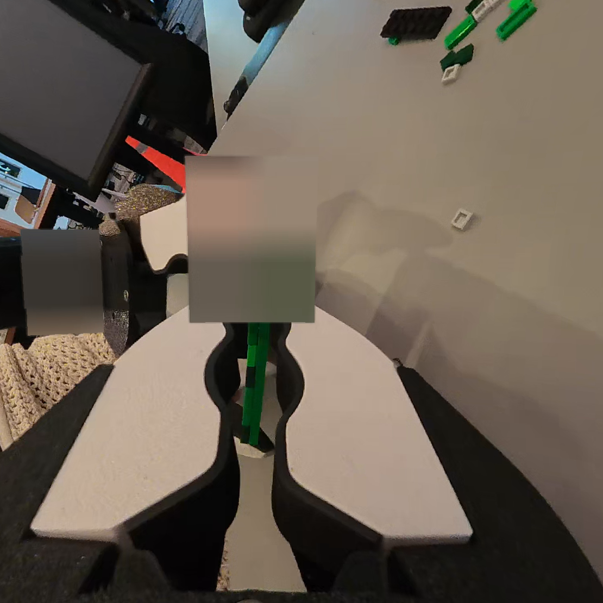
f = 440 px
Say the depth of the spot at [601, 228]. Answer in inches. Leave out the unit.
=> 6.4
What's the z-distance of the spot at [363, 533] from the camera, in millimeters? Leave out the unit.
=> 63
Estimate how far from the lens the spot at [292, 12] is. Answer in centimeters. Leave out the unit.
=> 51.7
